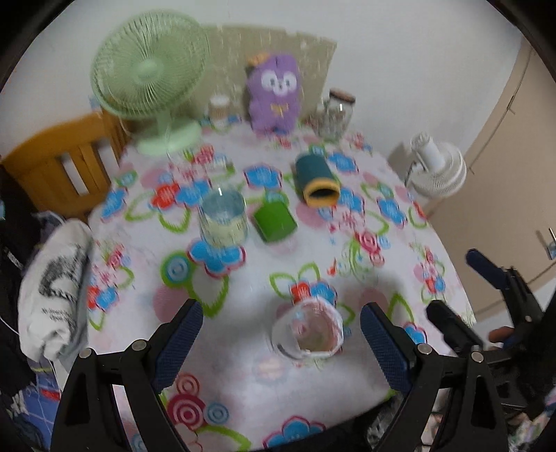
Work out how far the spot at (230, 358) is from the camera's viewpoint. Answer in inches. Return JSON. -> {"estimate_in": 8.9}
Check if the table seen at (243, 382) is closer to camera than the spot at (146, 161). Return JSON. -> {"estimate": true}
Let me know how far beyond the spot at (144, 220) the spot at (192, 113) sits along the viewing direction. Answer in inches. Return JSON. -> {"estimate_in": 7.0}
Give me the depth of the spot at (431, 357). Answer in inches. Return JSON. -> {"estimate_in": 2.4}
